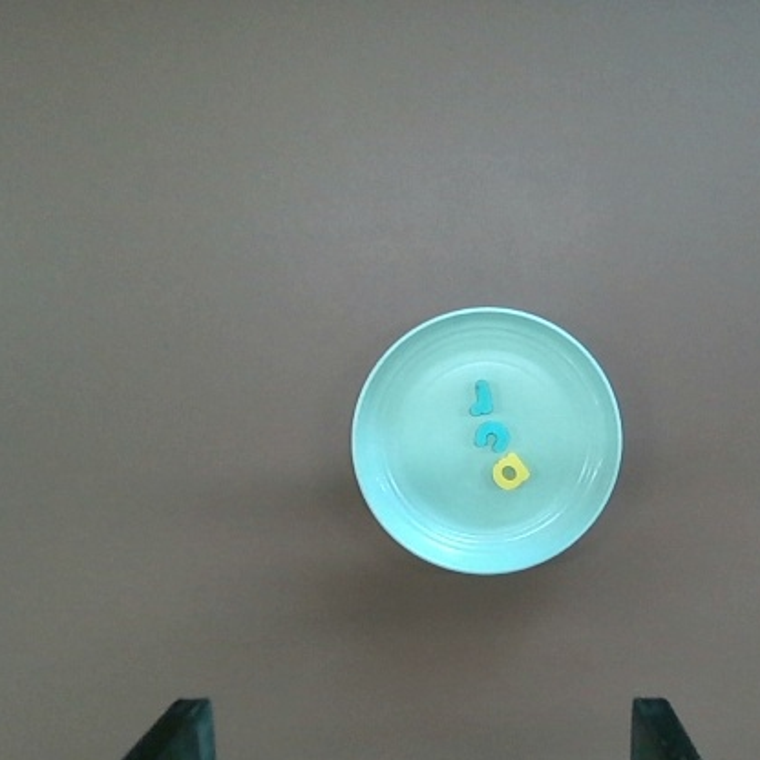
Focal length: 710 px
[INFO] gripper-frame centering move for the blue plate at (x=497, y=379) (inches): 1.2 to the right, 3.2 up
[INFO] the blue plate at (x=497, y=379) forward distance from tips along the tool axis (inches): 14.8
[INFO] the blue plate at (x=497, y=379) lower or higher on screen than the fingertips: higher
